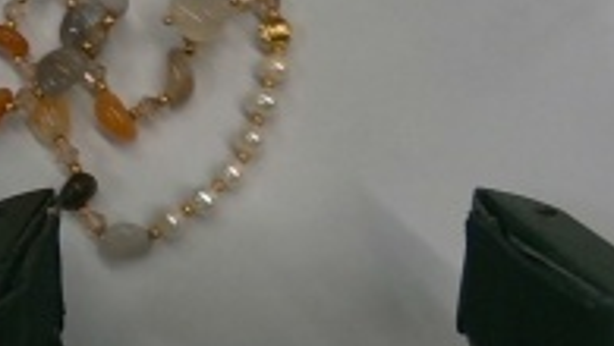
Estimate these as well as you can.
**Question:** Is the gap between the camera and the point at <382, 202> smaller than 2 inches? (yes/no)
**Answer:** no

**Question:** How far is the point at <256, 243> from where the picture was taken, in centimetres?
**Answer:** approximately 12.5 centimetres

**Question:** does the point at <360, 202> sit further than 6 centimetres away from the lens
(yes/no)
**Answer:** yes

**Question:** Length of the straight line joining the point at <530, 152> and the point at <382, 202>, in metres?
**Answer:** approximately 0.029 metres

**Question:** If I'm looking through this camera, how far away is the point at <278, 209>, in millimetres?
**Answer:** approximately 126 millimetres

